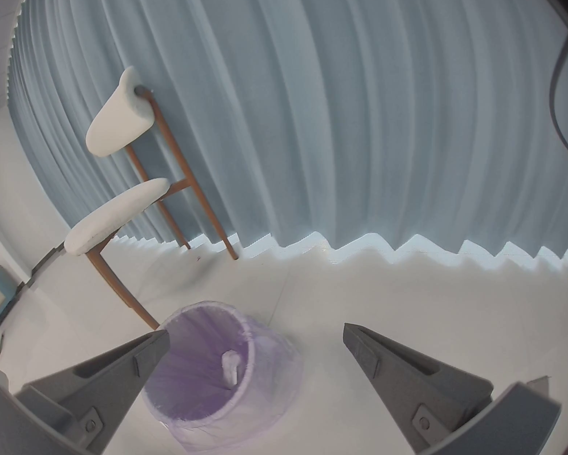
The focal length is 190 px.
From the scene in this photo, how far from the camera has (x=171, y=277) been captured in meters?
0.794

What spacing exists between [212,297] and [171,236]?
1.706 feet

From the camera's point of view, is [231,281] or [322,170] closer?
[322,170]

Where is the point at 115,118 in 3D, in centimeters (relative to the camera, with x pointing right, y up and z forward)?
(-48.6, 34.0, 38.3)

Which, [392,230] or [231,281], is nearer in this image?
[392,230]

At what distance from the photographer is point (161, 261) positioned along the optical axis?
0.923 m

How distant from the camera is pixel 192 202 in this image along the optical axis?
77.2 centimetres

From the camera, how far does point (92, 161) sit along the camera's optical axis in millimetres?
760

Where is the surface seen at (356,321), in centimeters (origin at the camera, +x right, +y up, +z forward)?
(21.1, -25.8, 48.1)

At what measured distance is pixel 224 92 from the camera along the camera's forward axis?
461 mm

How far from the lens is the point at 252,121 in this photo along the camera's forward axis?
0.485 metres

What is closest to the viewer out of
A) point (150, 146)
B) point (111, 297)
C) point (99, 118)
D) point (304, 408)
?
point (304, 408)

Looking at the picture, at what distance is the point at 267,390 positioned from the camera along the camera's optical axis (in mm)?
227

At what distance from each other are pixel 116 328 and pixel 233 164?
0.884m

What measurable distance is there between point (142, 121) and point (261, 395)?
2.318ft

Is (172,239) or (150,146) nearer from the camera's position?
(150,146)

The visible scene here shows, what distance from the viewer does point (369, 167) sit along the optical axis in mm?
551

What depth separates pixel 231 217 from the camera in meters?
0.728

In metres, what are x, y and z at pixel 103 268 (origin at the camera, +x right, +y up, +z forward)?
(-0.446, -0.098, 0.332)

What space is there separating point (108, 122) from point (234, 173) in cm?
47.0

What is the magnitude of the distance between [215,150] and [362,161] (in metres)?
0.466

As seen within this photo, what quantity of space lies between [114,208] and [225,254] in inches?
21.94

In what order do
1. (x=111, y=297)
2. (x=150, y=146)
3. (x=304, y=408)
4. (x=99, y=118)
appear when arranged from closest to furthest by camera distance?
(x=304, y=408) → (x=99, y=118) → (x=150, y=146) → (x=111, y=297)
